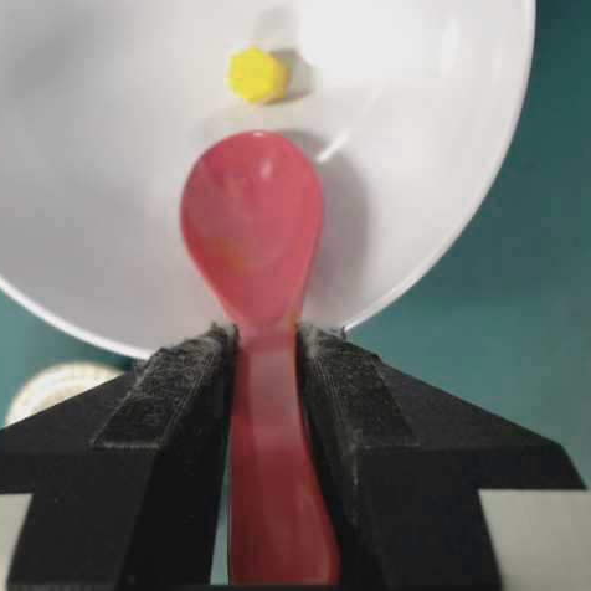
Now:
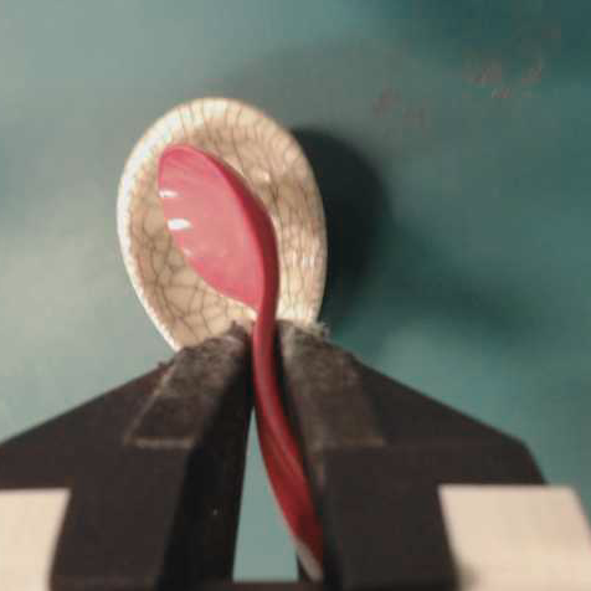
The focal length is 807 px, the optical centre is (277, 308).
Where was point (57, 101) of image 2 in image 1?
out of view
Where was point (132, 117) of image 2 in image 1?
[3, 333]
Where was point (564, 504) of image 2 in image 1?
on the gripper
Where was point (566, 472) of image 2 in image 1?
on the gripper
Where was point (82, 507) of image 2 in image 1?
on the gripper
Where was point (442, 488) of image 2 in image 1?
on the gripper
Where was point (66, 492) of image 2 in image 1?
on the gripper
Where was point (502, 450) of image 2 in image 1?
on the gripper
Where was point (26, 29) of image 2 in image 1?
out of view
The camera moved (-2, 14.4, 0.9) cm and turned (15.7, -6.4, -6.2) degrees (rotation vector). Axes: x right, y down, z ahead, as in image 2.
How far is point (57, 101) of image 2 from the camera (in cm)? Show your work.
In image 1: out of view, so can't triangulate
Depth ~ 28.5 cm
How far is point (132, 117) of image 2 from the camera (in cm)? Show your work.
In image 1: (3, 333)
Lens distortion: small
With the camera's turn undone = (3, 333) rotated by (-15.7, 6.4, 6.2) degrees = (78, 531)
Disparity in y = 531 - 117 = 414 px
Pixels from centre = 531 - 308 = 223 px
Depth = (focal length * move down - pixels from centre * move ahead) / disparity = (807 * 14.4 - 223 * 0.9) / 414 = (11620.8 - 200.7) / 414 = 11420.1 / 414 = 27.6 cm
